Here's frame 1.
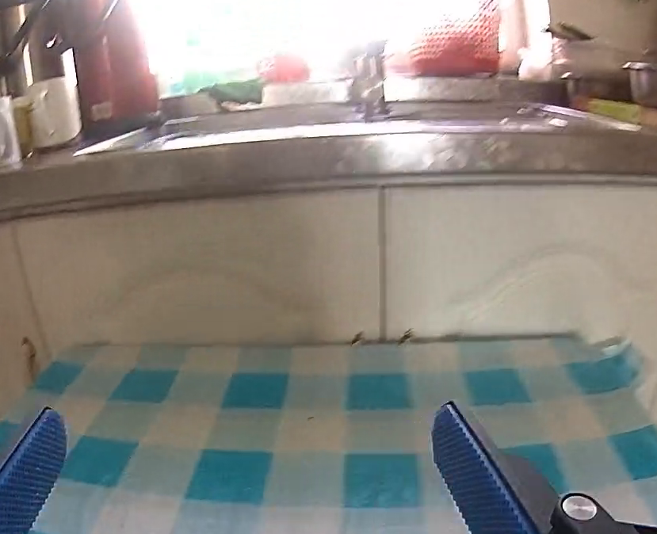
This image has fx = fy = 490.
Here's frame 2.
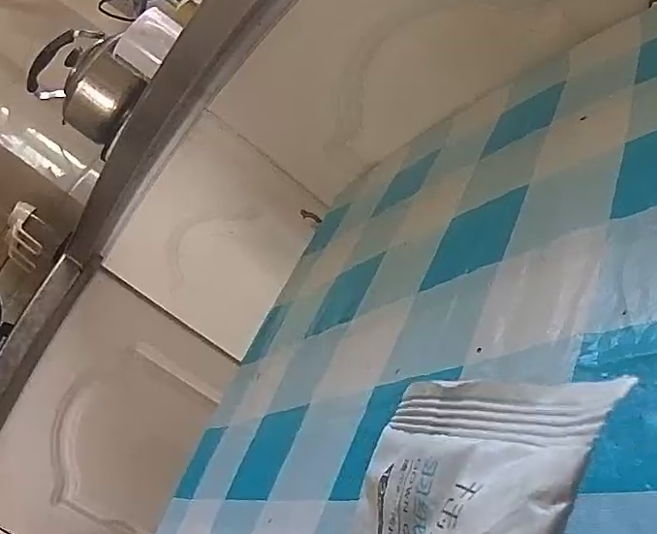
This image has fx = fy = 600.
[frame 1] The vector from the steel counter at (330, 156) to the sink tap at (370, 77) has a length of 414 millimeters.
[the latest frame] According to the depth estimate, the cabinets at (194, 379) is 925 millimeters from the camera.
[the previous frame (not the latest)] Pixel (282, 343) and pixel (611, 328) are 394 millimeters apart.
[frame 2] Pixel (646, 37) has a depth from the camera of 303 millimeters.
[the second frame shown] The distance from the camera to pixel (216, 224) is 712 millimeters.
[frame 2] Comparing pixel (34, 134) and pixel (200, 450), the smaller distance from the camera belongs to pixel (200, 450).
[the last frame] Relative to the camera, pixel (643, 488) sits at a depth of 122 millimeters.
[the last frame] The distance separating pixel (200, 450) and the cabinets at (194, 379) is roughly 530 millimeters.
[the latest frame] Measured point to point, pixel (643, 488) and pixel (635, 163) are 150 millimeters apart.
